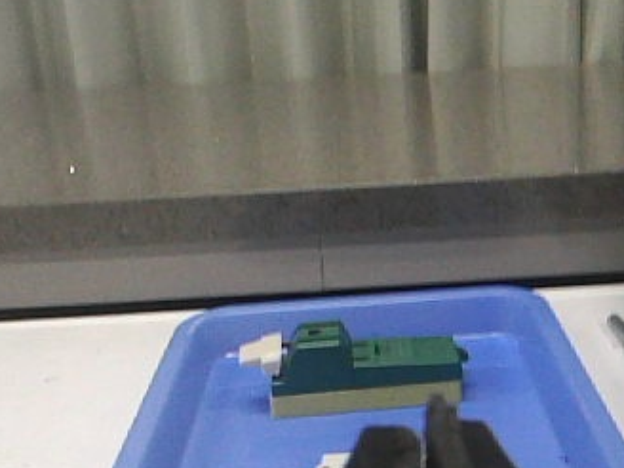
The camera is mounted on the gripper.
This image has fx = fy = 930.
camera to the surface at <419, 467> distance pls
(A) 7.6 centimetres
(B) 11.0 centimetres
B
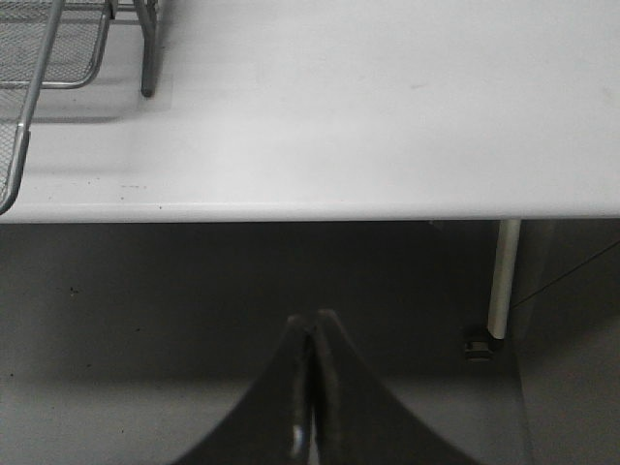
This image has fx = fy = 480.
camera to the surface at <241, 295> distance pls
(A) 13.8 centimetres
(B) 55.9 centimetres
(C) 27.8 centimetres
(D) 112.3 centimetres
D
